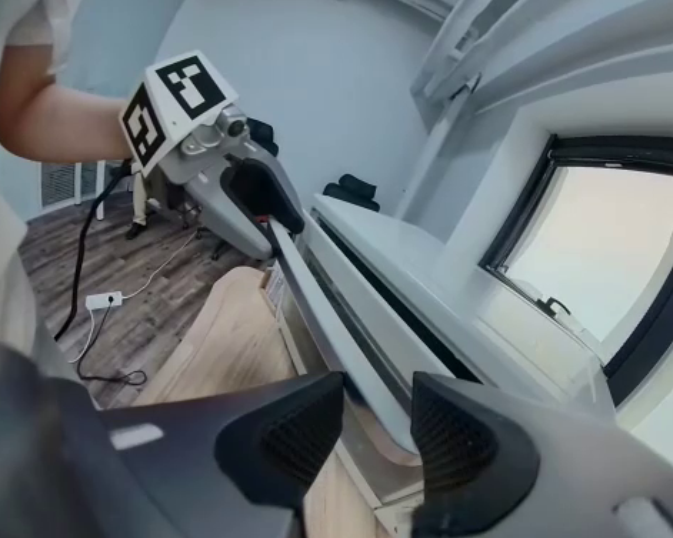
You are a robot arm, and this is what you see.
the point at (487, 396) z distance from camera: 6 cm
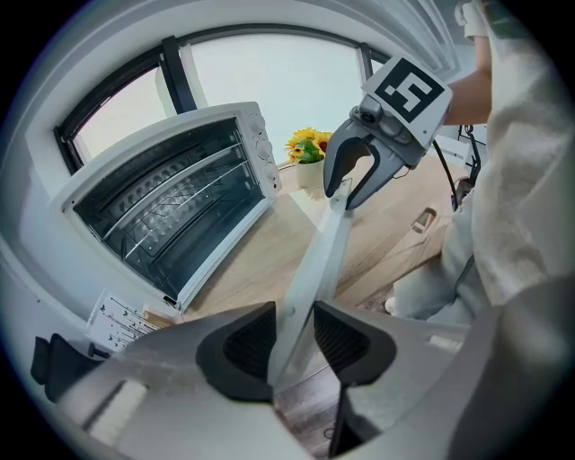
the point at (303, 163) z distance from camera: 38 cm
